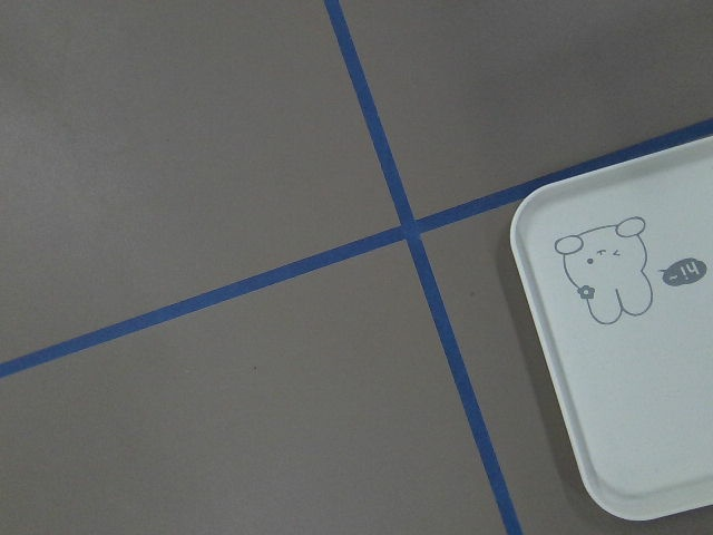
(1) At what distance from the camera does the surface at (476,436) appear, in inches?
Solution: 13.6 inches
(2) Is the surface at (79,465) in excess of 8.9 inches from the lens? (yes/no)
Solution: yes
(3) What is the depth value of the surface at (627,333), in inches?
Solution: 13.3 inches
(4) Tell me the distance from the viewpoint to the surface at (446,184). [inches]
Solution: 14.0 inches
